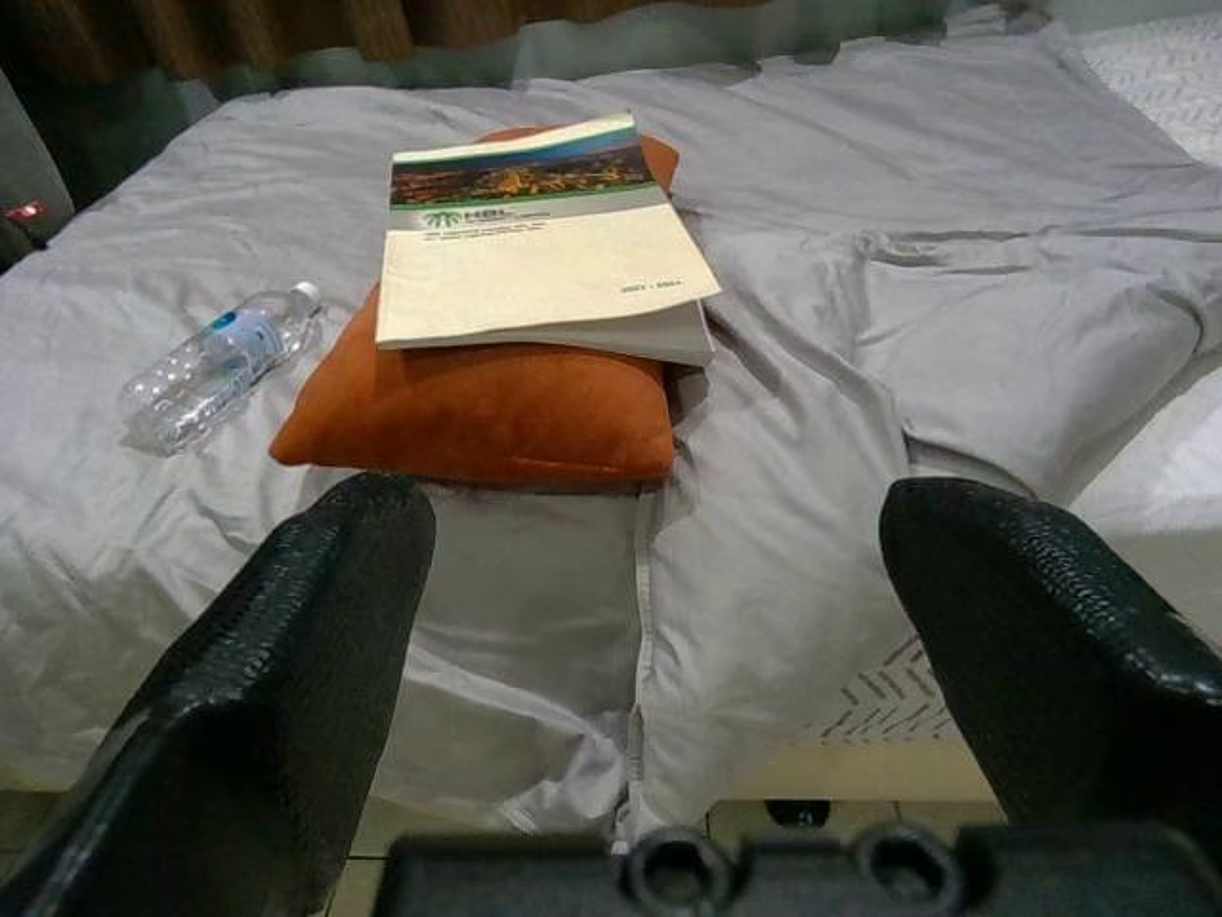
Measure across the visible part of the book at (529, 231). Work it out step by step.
Actual span ≈ 21.5 cm
Endpoints: (389, 225), (690, 240)
Span in the image = √((690 - 389)² + (240 - 225)²) = 301 px
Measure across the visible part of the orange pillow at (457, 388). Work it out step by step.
Actual span ≈ 21.9 cm
Endpoints: (314, 373), (667, 410)
Span in the image = √((667 - 314)² + (410 - 373)²) = 355 px
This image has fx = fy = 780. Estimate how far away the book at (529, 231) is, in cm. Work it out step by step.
Distance = focal length × actual span / span in the image = 780 × 21.5 / 301 = 55.7 cm
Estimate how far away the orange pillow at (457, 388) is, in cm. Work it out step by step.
Distance = focal length × actual span / span in the image = 780 × 21.9 / 355 = 48.1 cm
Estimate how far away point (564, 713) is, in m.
0.53
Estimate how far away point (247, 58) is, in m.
1.16
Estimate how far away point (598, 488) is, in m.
0.49
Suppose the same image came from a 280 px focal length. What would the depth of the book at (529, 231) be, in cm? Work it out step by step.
Distance = focal length × actual span / span in the image = 280 × 21.5 / 301 = 20.0 cm
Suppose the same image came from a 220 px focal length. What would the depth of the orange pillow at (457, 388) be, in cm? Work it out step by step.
Distance = focal length × actual span / span in the image = 220 × 21.9 / 355 = 13.6 cm
